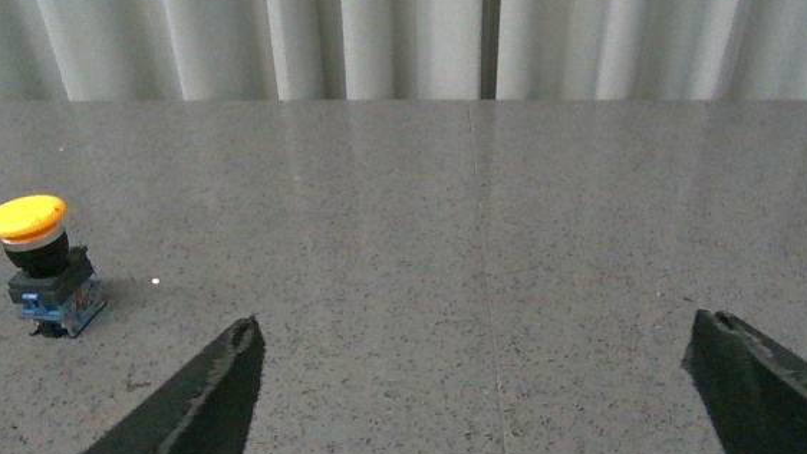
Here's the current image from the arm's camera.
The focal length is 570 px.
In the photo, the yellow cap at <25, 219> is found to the left of the gripper.
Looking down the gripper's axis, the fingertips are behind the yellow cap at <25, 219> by 17.8 centimetres.
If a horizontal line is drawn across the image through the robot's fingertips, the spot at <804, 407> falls below it.
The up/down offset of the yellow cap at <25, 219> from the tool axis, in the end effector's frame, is 8.7 centimetres down.
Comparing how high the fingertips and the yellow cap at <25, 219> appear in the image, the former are lower.
